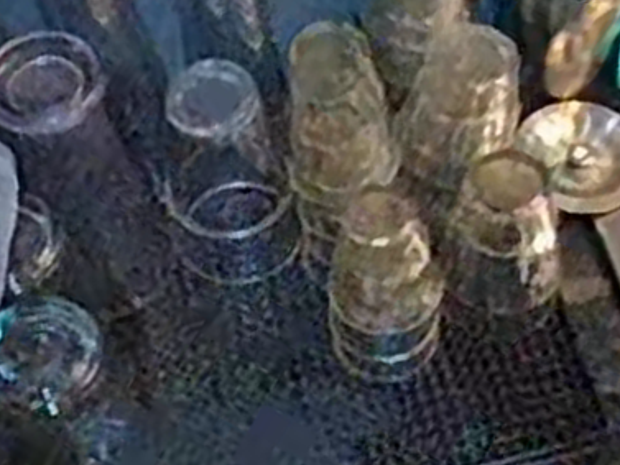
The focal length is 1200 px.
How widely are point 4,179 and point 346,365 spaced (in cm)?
22.9

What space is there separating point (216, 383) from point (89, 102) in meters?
0.189

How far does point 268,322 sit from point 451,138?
0.159 metres

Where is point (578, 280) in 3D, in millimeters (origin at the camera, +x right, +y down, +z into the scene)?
(164, 29, 724)

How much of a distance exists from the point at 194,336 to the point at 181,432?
6.4 centimetres

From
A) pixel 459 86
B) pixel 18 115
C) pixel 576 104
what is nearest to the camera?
pixel 18 115

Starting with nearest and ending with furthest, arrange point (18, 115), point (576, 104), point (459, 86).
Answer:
point (18, 115) < point (459, 86) < point (576, 104)

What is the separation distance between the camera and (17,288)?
24.15 inches

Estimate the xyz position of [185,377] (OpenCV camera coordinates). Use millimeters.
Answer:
(-74, 86, 716)

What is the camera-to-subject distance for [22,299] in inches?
24.22

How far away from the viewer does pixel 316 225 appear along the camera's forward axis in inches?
27.33

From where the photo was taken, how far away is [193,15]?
0.699 meters

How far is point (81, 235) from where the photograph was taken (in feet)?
2.345

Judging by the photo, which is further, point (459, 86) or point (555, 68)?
point (555, 68)

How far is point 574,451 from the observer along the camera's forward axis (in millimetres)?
673

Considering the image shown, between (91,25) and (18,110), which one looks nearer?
(18,110)

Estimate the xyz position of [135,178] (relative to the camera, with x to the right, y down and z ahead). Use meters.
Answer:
(-0.104, -0.032, 0.723)

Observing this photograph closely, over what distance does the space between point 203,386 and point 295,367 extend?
0.055m

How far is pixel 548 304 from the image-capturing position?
28.19 inches

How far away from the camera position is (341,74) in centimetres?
68.3

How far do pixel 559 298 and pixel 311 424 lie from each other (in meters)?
0.168

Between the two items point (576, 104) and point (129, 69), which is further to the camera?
point (576, 104)

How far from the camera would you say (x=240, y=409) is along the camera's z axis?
0.704 meters
